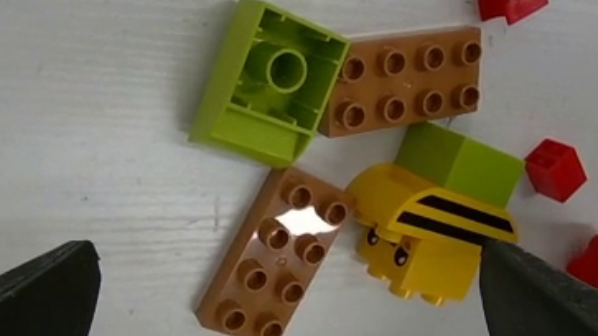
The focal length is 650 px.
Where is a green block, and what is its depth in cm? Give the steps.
Pixel: (277, 68)
Edges: (243, 153), (297, 16)
Size in the image = √((297 − 243)² + (153 − 16)²) = 147 px
Physical size ≈ 4.4 cm
Depth = focal length × physical size / size in the image = 650 × 4.4 / 147 = 19.5 cm
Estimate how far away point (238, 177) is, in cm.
21.9
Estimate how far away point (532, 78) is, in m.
0.26
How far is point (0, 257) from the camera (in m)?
0.19
